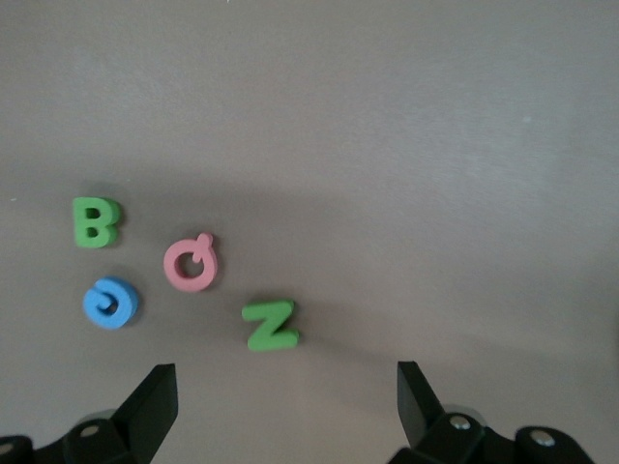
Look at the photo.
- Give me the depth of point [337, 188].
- The estimated depth of point [337, 188] from the camera is 8.9 inches.
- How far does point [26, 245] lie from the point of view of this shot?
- The camera sees point [26, 245] at a depth of 9.5 inches.
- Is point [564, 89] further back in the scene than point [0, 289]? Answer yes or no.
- No
